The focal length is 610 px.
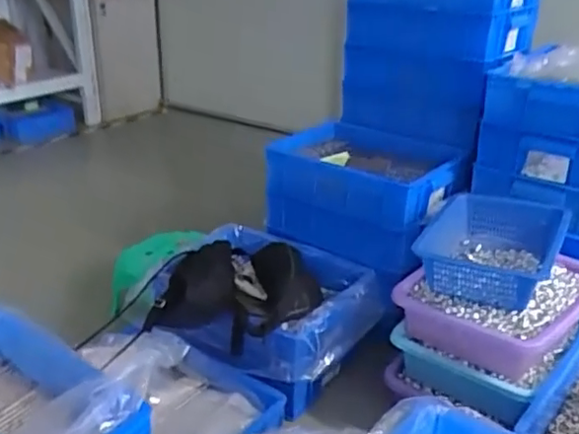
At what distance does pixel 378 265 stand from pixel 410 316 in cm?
22.3

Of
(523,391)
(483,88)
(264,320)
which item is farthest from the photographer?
(483,88)

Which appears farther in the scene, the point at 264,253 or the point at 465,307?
the point at 264,253

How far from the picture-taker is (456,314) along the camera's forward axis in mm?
1075

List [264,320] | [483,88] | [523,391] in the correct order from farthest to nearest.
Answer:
[483,88], [264,320], [523,391]

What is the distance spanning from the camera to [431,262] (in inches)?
44.19

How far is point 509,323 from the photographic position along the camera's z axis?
3.451 feet

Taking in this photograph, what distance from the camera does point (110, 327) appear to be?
133.3cm

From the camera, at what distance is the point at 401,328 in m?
1.18

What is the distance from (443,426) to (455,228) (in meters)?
0.61

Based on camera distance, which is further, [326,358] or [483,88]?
[483,88]

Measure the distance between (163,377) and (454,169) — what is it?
2.514 feet

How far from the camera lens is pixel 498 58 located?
4.403ft

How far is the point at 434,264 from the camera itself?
3.637ft

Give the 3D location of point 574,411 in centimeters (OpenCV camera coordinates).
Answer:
(48.8, 33.4, 105.5)

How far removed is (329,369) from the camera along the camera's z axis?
4.057 ft

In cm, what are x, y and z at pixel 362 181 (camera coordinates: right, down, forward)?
(15.9, -7.6, 132.4)

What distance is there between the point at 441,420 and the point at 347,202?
2.158 feet

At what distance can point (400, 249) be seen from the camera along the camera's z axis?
132.2cm

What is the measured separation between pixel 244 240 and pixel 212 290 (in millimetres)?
314

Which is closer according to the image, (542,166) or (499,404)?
(499,404)

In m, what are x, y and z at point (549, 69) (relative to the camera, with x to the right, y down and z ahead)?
(0.563, -0.319, 1.329)

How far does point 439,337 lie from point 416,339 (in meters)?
0.05
